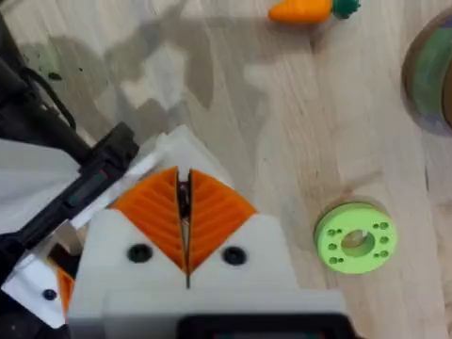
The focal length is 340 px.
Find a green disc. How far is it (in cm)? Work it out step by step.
Location: (355, 232)
Edges: (314, 238), (396, 238)
Size in pixels = 396 − 314 = 82 px
Physical size ≈ 9.1 cm
Distance from the camera = focal length × physical size ÷ size in pixels = 340 × 9.1 ÷ 82 = 37.7 cm
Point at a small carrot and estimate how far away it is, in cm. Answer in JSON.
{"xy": [300, 14], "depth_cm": 31.6}
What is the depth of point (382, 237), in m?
0.401
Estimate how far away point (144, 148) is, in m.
0.216
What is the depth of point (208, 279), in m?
0.108
